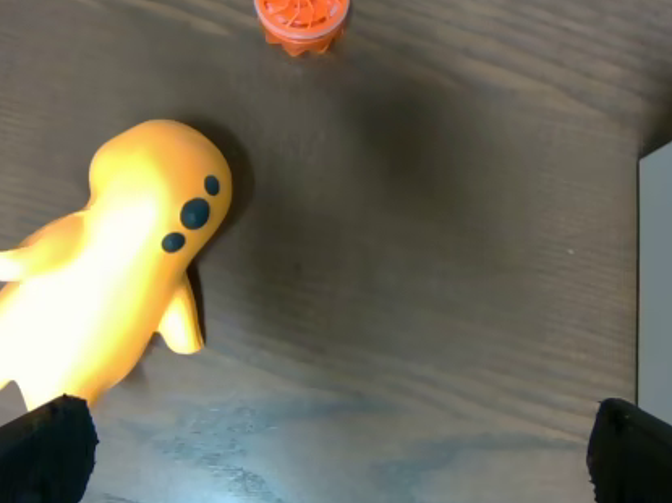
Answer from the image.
**Order the spot at pixel (29, 445) and the spot at pixel (70, 146) by distance to the camera: which is closest?**
I'd say the spot at pixel (29, 445).

**Given the spot at pixel (523, 222) and the spot at pixel (81, 455), return the one closer to the camera.**
The spot at pixel (81, 455) is nearer.

**From the spot at pixel (81, 455), how far is the spot at pixel (595, 257)?**
roughly 27.1 centimetres

**From where this photo was taken, how far away is the spot at pixel (595, 257)?**
That's 28.8 centimetres.

**how far between the spot at pixel (29, 445) and the spot at pixel (235, 455)**
~19.1 centimetres

**What's the range from the camera to the spot at pixel (397, 453)?**
I'd say 26.2 centimetres.

